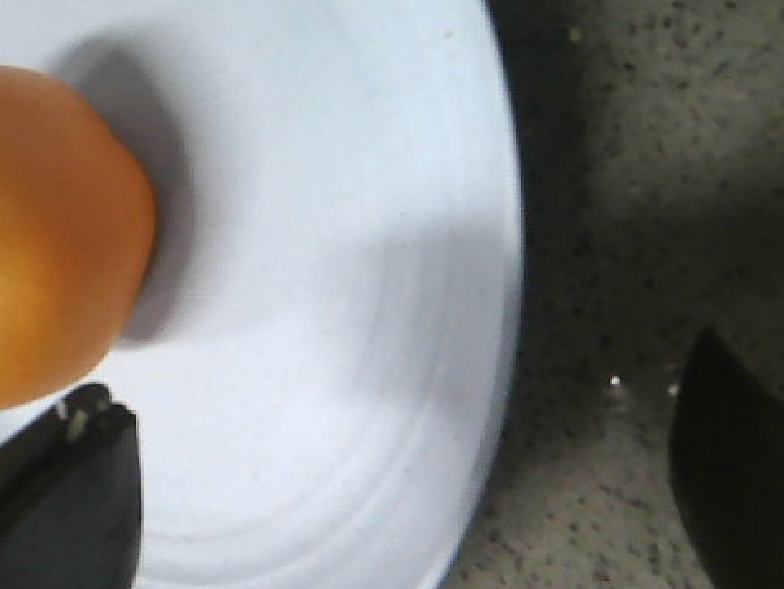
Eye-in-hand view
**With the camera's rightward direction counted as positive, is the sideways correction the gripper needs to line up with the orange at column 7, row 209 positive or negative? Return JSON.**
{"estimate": "negative"}

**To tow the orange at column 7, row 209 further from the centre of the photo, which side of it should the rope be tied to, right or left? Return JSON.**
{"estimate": "left"}

